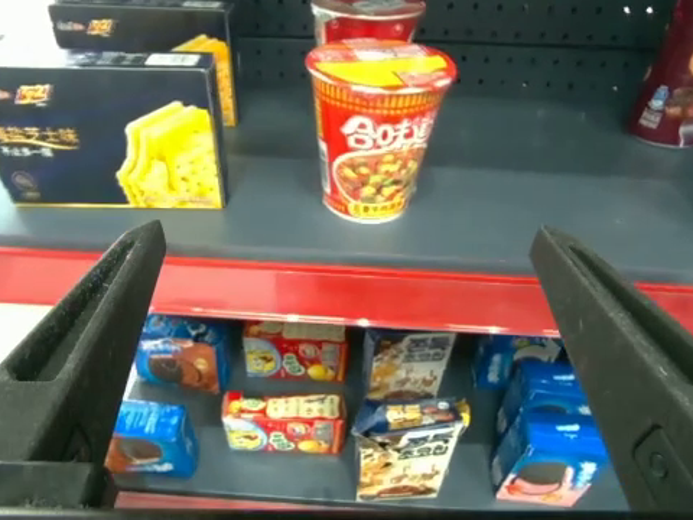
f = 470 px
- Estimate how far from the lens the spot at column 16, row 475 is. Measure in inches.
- I'd estimate 2.3 inches.
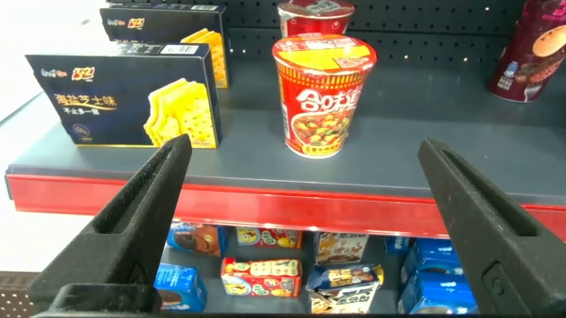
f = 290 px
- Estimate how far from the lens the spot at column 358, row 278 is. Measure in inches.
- I'd estimate 18.2 inches.
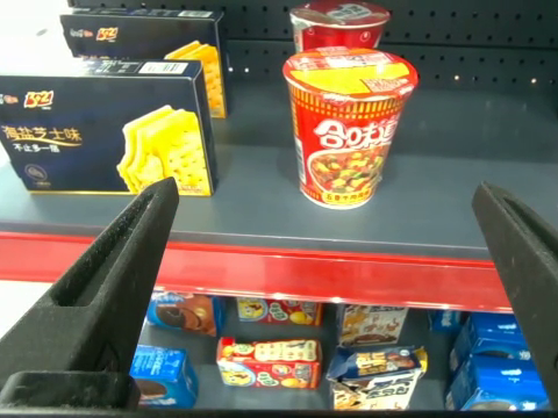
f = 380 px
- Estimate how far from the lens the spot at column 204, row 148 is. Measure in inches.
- I'd estimate 11.2 inches.
